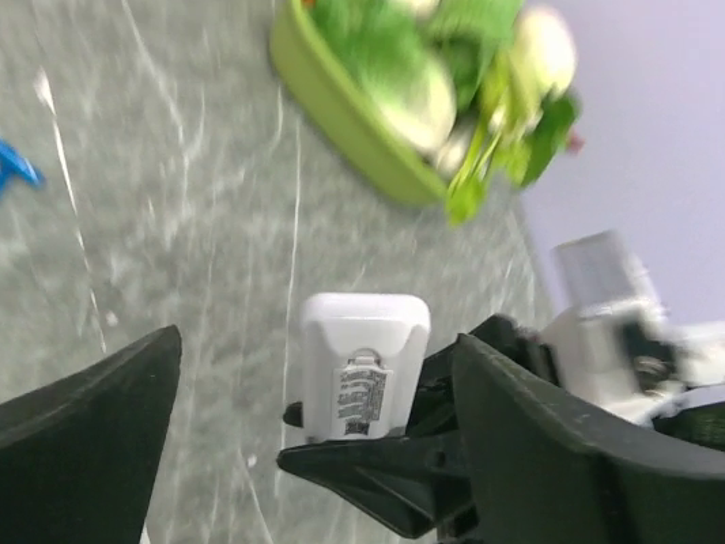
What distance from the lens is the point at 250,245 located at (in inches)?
17.04

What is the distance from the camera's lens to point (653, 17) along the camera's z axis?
2.177ft

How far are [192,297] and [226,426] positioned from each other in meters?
0.097

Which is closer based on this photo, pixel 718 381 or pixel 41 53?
pixel 718 381

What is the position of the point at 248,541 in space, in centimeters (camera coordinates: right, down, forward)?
(-8.0, 18.9, 36.3)

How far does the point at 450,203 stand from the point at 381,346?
0.333 meters

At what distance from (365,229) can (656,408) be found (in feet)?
1.174

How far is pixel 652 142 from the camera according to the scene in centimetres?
67.9

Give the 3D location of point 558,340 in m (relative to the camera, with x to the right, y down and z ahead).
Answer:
(0.087, 0.031, 0.239)

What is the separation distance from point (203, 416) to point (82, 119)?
22.5cm

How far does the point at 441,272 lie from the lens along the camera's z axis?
23.60 inches

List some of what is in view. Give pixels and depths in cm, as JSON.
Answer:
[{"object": "lime-green plastic tray", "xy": [340, 106], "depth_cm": 46.8}]

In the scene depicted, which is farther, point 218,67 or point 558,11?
point 558,11

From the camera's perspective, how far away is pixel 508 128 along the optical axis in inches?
19.07

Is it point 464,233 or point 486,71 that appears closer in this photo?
point 486,71

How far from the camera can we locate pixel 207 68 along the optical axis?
45.1 cm

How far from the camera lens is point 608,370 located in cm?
20.2

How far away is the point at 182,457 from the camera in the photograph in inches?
13.73
